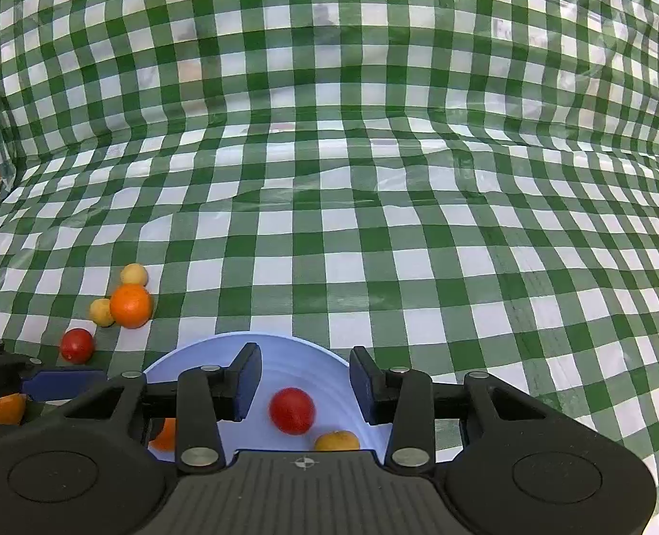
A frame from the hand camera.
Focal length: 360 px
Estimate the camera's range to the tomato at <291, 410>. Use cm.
About 21.6 cm.

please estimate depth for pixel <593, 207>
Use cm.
About 37.8 cm.

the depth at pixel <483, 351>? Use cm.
About 26.6 cm.

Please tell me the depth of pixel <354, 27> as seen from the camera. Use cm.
About 38.4 cm.

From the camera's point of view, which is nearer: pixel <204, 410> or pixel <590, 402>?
Pixel <204, 410>.

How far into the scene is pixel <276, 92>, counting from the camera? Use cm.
About 43.9 cm.

